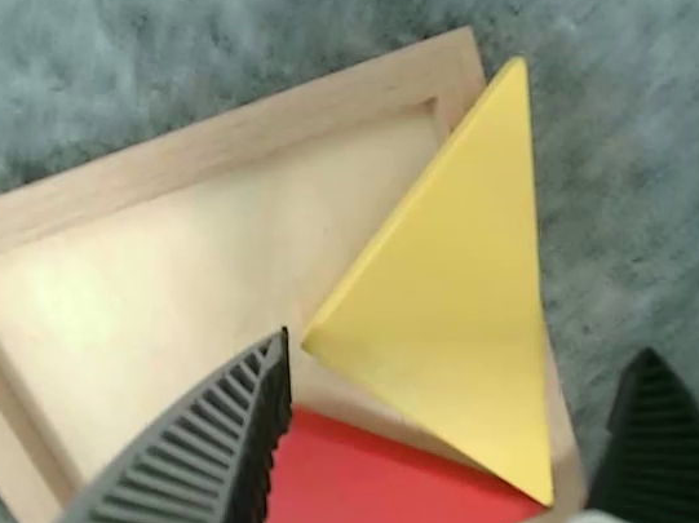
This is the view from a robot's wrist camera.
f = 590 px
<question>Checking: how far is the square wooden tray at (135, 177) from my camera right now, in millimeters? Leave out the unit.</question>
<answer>97</answer>
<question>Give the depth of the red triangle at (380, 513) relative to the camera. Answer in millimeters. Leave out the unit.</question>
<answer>119</answer>
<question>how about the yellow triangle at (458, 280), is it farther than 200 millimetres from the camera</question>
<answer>No.</answer>
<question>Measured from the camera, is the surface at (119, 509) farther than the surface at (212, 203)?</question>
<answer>No.</answer>
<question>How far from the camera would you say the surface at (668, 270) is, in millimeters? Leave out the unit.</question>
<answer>112</answer>
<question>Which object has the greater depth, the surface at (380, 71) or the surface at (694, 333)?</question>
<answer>surface at (694, 333)</answer>
